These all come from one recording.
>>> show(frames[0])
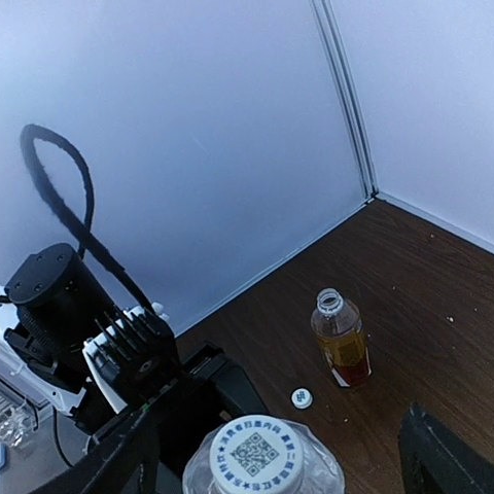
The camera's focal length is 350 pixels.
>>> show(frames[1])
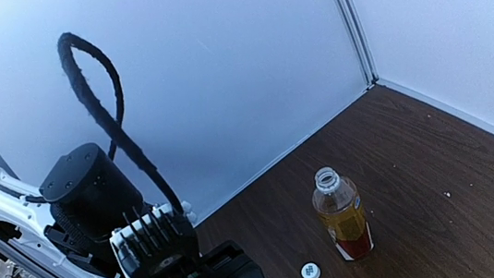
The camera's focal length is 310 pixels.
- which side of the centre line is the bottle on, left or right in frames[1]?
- Right.
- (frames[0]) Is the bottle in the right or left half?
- Right.
